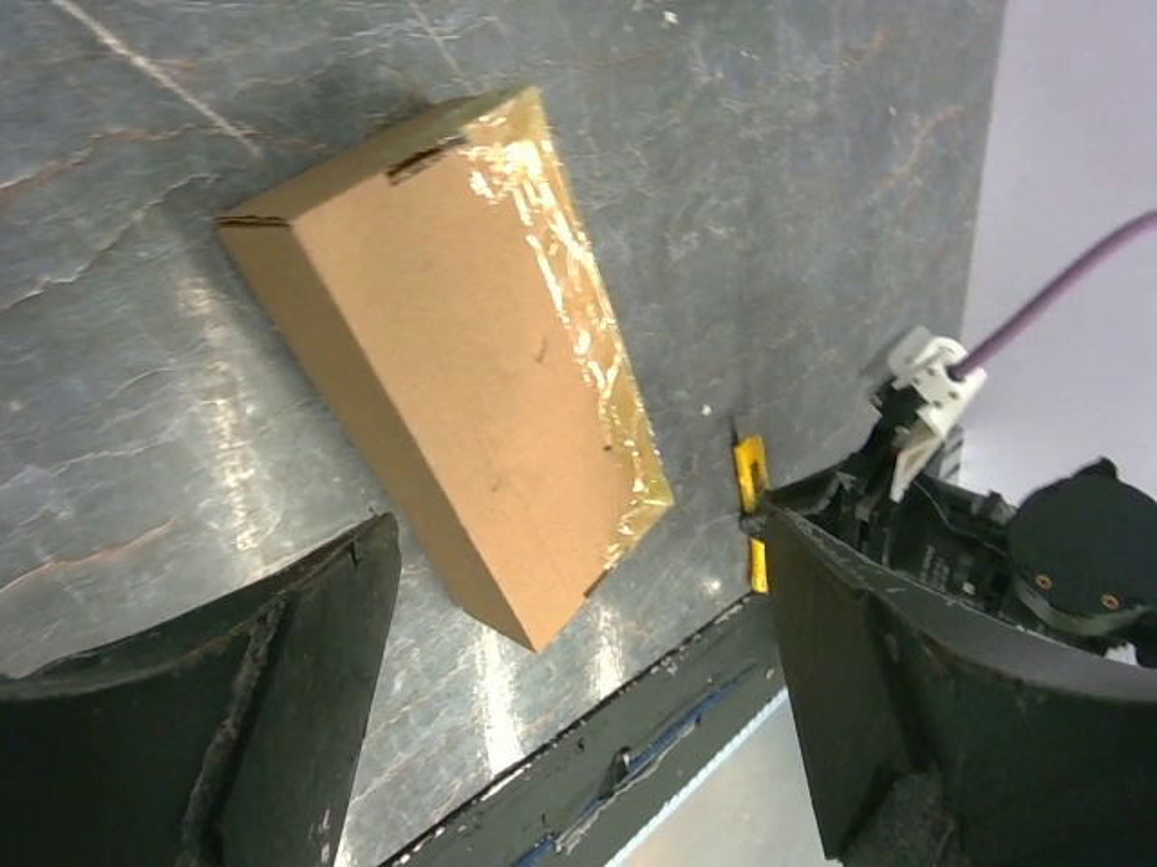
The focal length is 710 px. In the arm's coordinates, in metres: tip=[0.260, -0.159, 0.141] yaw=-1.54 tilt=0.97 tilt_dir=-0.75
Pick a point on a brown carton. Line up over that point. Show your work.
Brown carton: pixel (423, 271)
Where the gripper would land: (297, 428)
Offset right in the picture ≈ 0.018 m
Offset up in the picture ≈ 0.052 m
Picture right, in the arm's axes = (cos(yaw), sin(yaw)) = (cos(-1.54), sin(-1.54)) = (0.031, -1.000)
Picture up, in the arm's axes = (-sin(yaw), cos(yaw)) = (1.000, 0.031)
Move = offset right × picture right + offset up × picture up = 0.018 × (0.031, -1.000) + 0.052 × (1.000, 0.031) = (0.053, -0.016) m
Goal = tip + move = (0.260, -0.159) + (0.053, -0.016) = (0.313, -0.175) m
Length of the move = √(0.053² + (-0.016)²) = 0.055 m
Lined up before moving (within 0.02 m)? 0.055 ≥ 0.02, so no
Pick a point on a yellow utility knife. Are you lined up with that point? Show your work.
Yellow utility knife: pixel (749, 452)
Where the gripper would land: (297, 428)
Offset right in the picture ≈ 0.287 m
Offset up in the picture ≈ -0.064 m
Picture right, in the arm's axes = (cos(yaw), sin(yaw)) = (cos(-1.54), sin(-1.54)) = (0.031, -1.000)
Picture up, in the arm's axes = (-sin(yaw), cos(yaw)) = (1.000, 0.031)
Move = offset right × picture right + offset up × picture up = 0.287 × (0.031, -1.000) + (-0.064) × (1.000, 0.031) = (-0.055, -0.289) m
Goal = tip + move = (0.260, -0.159) + (-0.055, -0.289) = (0.205, -0.448) m
Length of the move = √((-0.055)² + (-0.289)²) = 0.294 m
Lined up (within 0.02 m)? 0.294 ≥ 0.02, so no
